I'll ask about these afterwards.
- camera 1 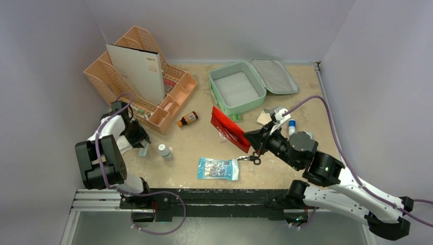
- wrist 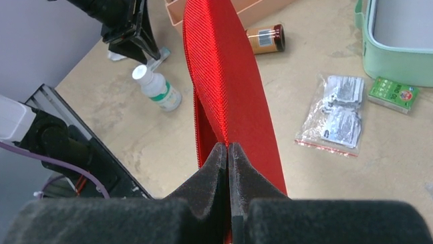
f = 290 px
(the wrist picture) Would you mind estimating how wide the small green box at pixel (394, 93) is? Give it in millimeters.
37

